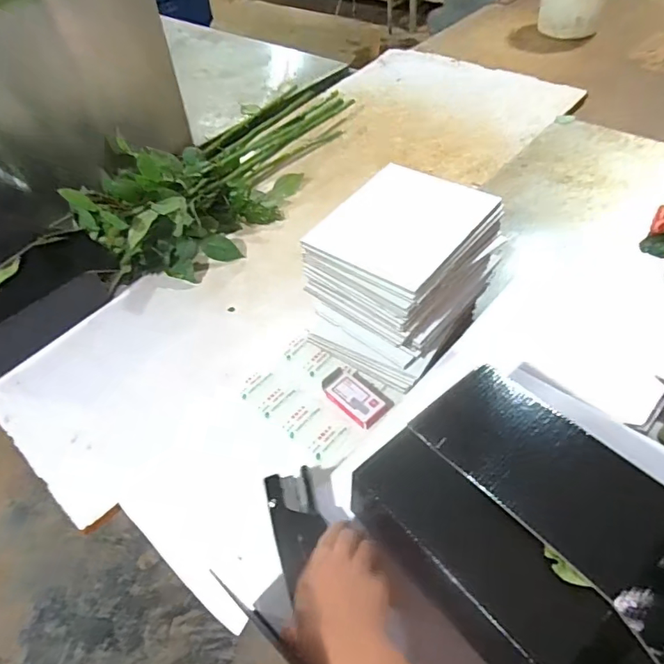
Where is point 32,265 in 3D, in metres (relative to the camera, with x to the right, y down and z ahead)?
(-0.461, -0.102, 0.786)

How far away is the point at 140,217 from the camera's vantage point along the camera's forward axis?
0.81m

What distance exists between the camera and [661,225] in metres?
0.73

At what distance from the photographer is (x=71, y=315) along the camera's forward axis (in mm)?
780

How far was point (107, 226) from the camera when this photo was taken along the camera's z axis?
814 mm

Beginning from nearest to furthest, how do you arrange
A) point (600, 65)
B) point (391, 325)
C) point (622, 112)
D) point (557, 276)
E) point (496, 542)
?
point (496, 542) → point (391, 325) → point (557, 276) → point (622, 112) → point (600, 65)

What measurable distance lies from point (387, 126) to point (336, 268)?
60.8cm

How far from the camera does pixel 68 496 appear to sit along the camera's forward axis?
0.61 metres

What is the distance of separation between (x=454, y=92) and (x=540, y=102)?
179mm

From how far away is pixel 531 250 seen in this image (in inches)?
30.82

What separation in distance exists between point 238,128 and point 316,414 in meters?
0.71

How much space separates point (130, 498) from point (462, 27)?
152.7 centimetres

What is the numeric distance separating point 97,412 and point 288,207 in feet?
1.58

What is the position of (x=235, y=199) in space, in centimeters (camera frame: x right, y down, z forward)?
(-17.6, -24.1, 93.3)

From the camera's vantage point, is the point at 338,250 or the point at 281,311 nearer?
the point at 338,250

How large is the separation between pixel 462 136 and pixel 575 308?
505 mm

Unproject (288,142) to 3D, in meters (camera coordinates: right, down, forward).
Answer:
(-0.090, -0.389, 1.052)

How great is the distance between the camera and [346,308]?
2.013 feet

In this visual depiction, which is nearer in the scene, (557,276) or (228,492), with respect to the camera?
(228,492)

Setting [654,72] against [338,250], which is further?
[654,72]

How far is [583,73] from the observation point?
1.18m

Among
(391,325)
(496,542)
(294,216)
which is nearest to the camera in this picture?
(496,542)

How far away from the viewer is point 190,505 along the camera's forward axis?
58.0cm
